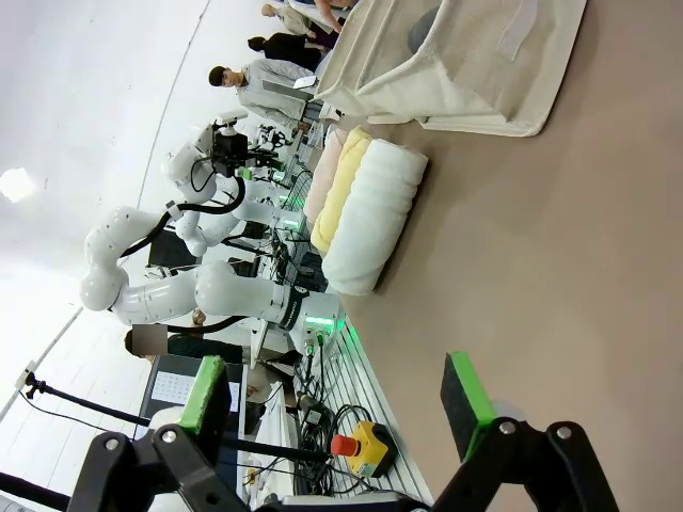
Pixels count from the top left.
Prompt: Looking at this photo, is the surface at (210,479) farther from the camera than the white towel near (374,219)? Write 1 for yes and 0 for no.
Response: 0

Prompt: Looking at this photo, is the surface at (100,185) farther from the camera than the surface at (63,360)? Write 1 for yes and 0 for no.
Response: 1

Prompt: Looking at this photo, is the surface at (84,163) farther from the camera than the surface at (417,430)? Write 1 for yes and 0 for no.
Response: 1

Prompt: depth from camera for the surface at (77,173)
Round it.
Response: 4.0 m

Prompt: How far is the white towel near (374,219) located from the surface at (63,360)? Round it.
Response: 4.0 m

